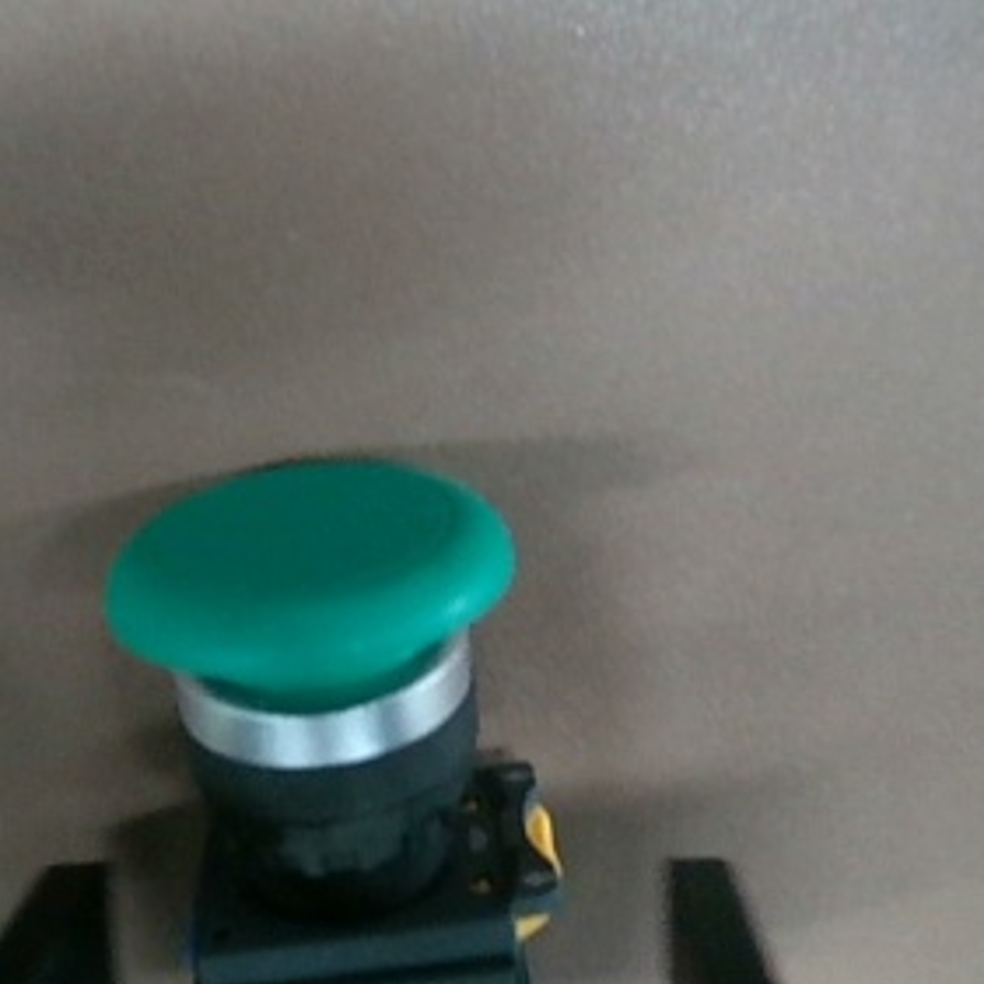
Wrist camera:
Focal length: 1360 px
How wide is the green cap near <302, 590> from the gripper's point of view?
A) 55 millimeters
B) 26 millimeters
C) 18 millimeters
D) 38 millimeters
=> D)
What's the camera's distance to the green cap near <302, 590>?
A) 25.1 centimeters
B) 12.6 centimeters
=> B)
